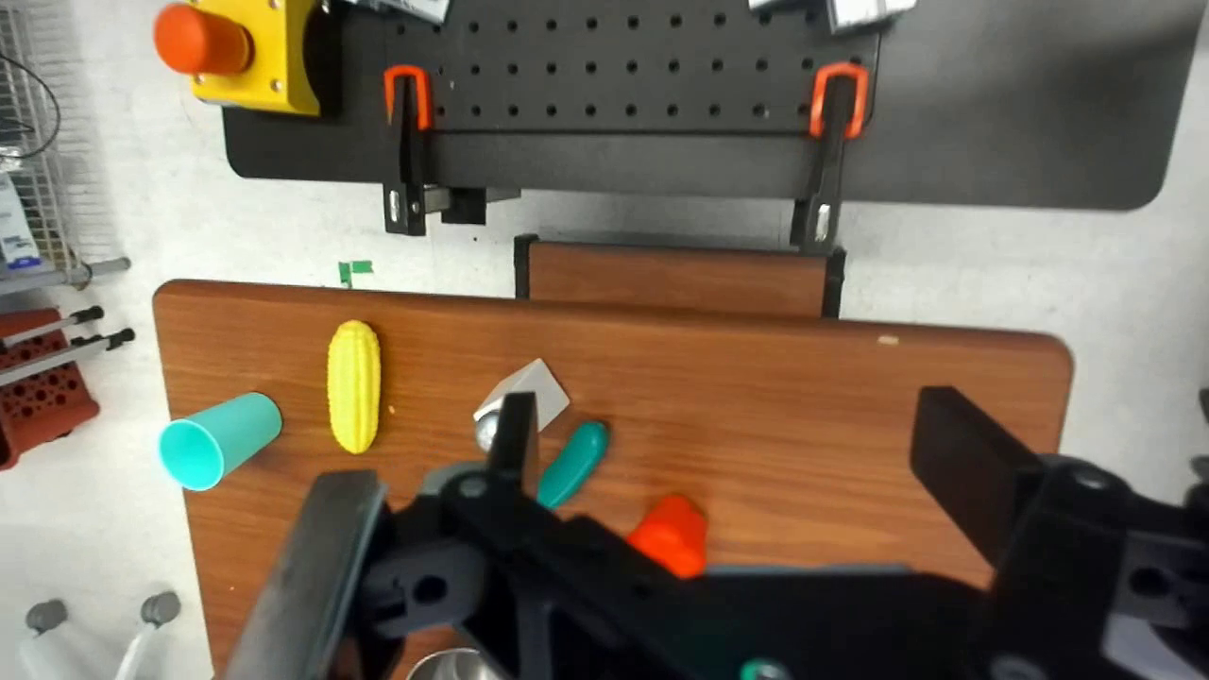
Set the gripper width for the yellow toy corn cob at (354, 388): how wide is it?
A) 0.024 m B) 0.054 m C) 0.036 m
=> C
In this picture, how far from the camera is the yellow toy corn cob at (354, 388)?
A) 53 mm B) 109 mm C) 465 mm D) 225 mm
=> C
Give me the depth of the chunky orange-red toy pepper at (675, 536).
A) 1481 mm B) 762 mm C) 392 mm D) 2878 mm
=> C
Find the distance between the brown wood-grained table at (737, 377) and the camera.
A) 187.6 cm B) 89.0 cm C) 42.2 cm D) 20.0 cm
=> C
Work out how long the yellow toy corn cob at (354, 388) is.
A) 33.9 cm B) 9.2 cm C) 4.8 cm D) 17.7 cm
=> B
